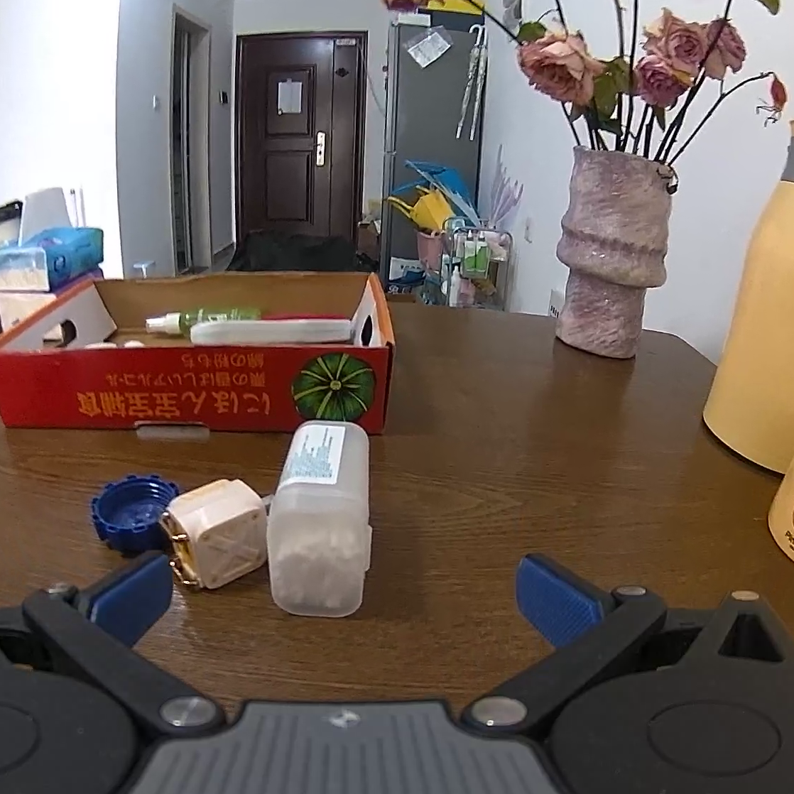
the translucent white container width, estimated	4.4 centimeters
nearer the camera, the red box or the translucent white container	the translucent white container
est. length of the translucent white container	9.8 centimeters
